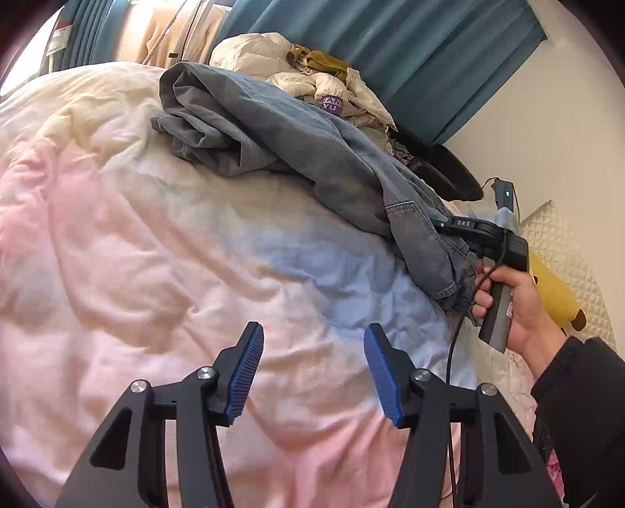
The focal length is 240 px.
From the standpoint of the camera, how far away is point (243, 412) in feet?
0.421

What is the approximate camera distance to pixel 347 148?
27.8 centimetres

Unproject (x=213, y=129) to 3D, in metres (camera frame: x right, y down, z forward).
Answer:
(-0.104, -0.145, 0.207)

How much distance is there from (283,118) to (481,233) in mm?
274

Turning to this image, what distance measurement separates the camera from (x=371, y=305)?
25.1 cm

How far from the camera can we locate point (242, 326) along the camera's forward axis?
16.7 cm

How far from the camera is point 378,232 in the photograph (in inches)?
13.16

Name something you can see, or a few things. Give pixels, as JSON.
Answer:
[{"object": "yellow plush toy", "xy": [554, 293]}, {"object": "quilted pillow", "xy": [566, 249]}]

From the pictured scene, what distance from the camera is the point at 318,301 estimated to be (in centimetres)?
21.4

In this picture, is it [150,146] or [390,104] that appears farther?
[390,104]

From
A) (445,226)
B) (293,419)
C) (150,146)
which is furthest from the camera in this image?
(445,226)

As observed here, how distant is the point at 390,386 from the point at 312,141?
10.44 inches

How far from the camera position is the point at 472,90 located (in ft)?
3.560

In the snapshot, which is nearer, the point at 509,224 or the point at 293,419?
the point at 293,419

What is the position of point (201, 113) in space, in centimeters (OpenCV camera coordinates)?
(-12.5, -17.3, 21.0)

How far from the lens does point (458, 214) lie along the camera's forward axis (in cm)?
70.5

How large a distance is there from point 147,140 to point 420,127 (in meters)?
1.825

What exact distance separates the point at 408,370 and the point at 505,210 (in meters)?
0.273
